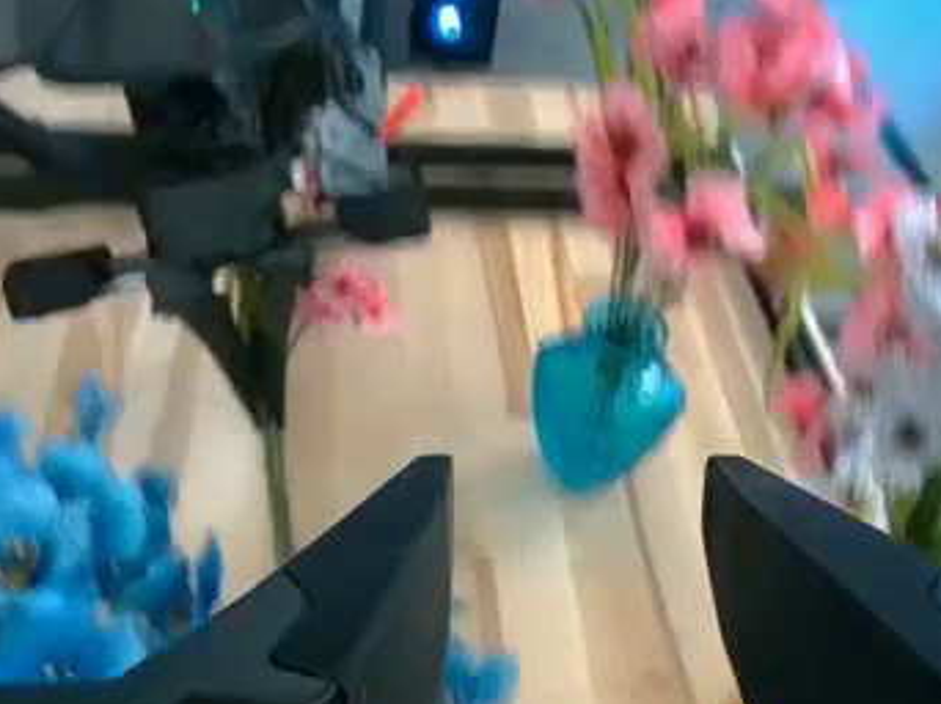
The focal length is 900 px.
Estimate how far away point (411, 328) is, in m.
0.62
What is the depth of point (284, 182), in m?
0.37
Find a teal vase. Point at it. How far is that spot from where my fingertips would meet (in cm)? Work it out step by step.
Where the fingertips would meet: pixel (602, 500), depth ≈ 10.9 cm
Teal vase: pixel (609, 389), depth ≈ 49.0 cm
Forward = object depth - fingertip depth = 49.0 - 10.9 = 38.1 cm
Right of the fingertips ≈ 4.1 cm
Down from the fingertips ≈ 0.4 cm
Straight-line distance = sqrt(forward^2 + right^2 + down^2) = sqrt(38.1^2 + 4.1^2 + 0.4^2) = 38.3 cm
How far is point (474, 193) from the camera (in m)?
0.71
